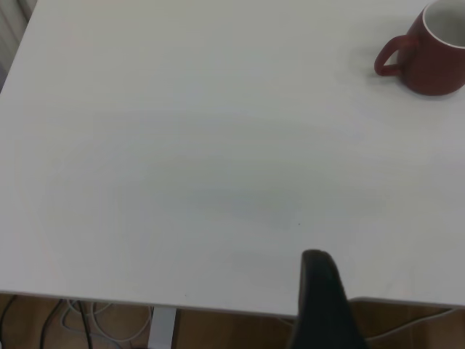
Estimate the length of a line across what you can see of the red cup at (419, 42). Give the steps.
Physical size ≈ 9.5 cm
Endpoints: (419, 15), (419, 92)
Size in pixels = 92 − 15 = 77 px
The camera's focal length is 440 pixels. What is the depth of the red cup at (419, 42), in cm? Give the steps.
Depth = focal length × physical size ÷ size in pixels = 440 × 9.5 ÷ 77 = 54.3 cm
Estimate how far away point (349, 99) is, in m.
0.566
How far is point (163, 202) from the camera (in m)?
0.507
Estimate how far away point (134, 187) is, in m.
0.515
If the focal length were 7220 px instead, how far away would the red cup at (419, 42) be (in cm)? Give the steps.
Depth = focal length × physical size ÷ size in pixels = 7220 × 9.5 ÷ 77 = 890.8 cm
